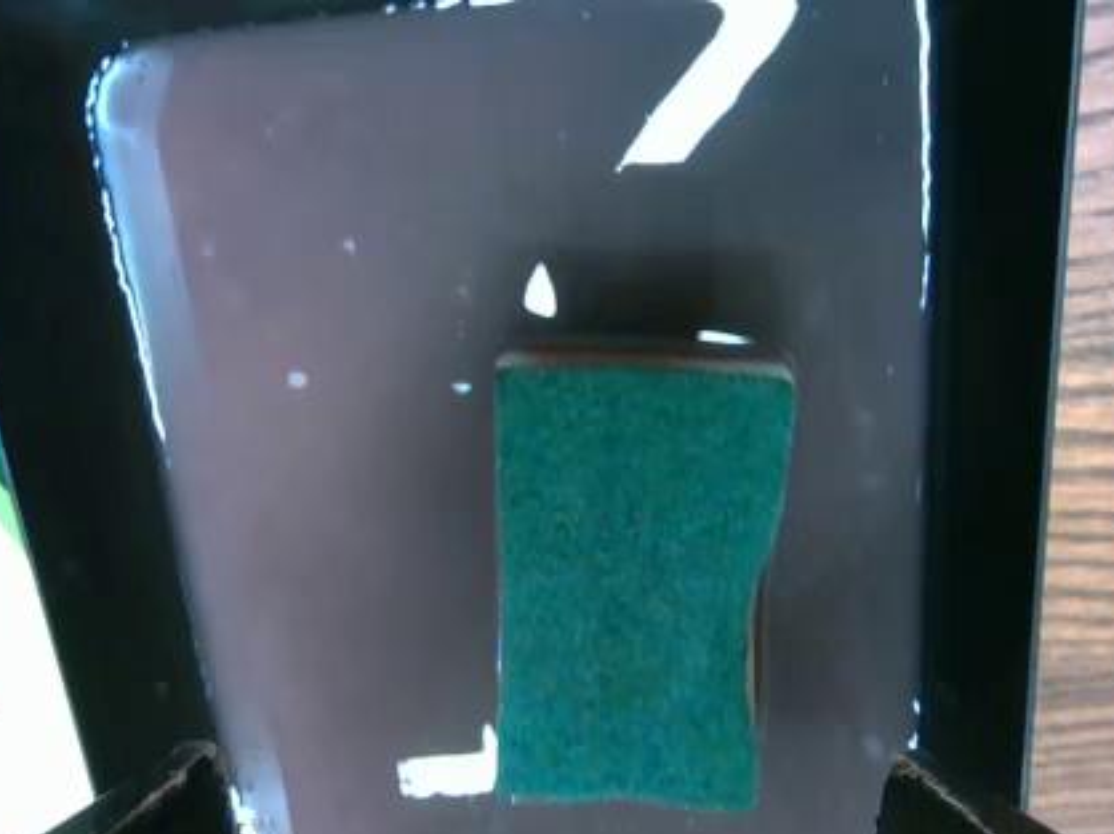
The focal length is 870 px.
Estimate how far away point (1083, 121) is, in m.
0.166
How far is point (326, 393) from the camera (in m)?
0.193
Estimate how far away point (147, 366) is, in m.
0.195
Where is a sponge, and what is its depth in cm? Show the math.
Location: (643, 438)
Edge pixels: (502, 582), (758, 582)
Apparent size = 758 - 502 = 256 px
True size: about 5.0 cm
Depth = focal length * true size / apparent size = 870 * 5.0 / 256 = 17.0 cm
